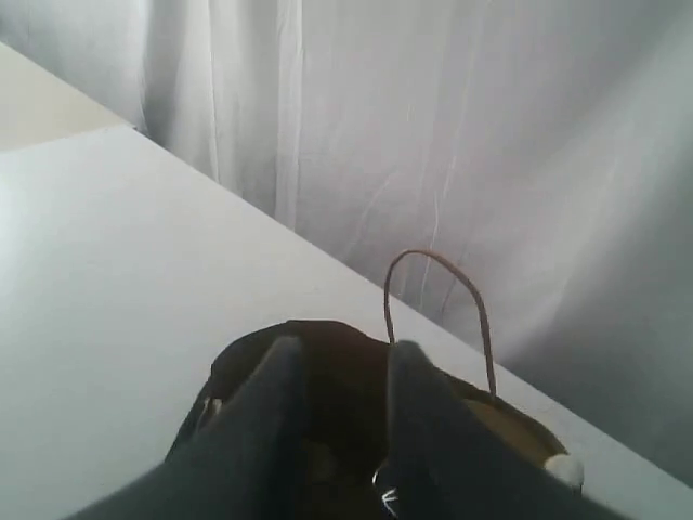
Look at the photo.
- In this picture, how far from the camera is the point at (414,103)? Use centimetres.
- 78.2 cm
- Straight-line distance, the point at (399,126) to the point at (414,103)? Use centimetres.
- 4.8 cm
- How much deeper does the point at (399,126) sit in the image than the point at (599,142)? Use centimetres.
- 19.4 cm
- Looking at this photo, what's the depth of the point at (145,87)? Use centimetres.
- 130.4 cm
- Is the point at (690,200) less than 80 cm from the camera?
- yes
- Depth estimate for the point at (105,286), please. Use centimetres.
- 77.1 cm
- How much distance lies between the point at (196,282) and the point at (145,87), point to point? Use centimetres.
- 70.9 cm
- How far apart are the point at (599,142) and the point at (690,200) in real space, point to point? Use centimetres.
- 11.3 cm
